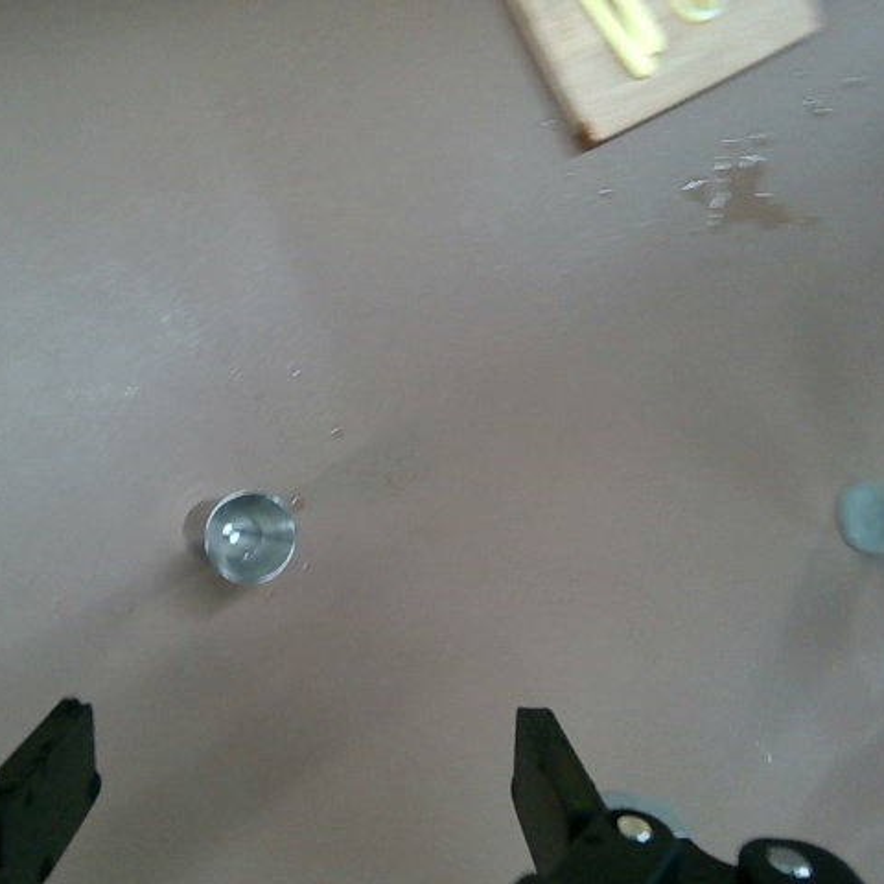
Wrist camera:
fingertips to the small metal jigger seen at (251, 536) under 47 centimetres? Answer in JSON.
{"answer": true}
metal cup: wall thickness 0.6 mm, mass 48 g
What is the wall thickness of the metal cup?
0.6 mm
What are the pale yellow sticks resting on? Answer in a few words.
a wooden board
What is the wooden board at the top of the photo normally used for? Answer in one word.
cutting
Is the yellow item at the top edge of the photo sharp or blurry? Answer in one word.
blurry
